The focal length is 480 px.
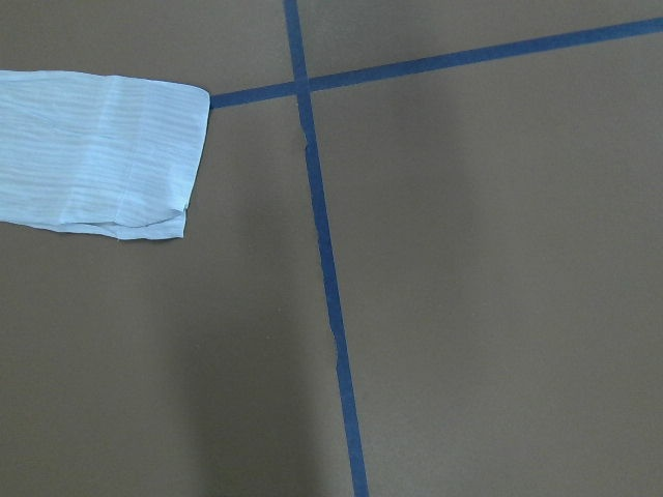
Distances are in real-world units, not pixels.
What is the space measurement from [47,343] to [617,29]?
0.475 metres

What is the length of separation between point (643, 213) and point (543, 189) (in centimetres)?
7.1

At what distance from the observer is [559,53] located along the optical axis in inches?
13.47

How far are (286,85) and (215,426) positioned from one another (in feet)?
0.834

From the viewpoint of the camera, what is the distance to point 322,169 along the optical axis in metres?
0.350

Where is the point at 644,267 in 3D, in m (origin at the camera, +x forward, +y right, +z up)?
(0.332, 0.217, -0.014)

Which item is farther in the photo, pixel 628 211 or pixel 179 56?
pixel 179 56

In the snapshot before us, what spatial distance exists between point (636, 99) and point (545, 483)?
0.905ft

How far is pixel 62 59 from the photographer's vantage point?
0.366 metres

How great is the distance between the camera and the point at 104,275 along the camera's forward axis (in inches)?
14.06

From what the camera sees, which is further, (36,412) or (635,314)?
(36,412)

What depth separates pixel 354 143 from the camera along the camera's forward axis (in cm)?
34.9

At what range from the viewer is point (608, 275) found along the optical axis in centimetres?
33.4

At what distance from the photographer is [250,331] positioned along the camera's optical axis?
0.348m

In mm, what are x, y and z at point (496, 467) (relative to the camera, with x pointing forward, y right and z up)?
(333, 114, -153)

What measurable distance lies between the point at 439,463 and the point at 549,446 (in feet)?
0.251

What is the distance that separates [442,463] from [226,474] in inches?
6.07

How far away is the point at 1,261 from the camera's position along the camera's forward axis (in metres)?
0.362

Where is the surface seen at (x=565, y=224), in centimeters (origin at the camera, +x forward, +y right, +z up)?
(33.7, 16.4, 1.6)

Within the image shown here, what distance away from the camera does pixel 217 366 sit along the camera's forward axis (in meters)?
0.348
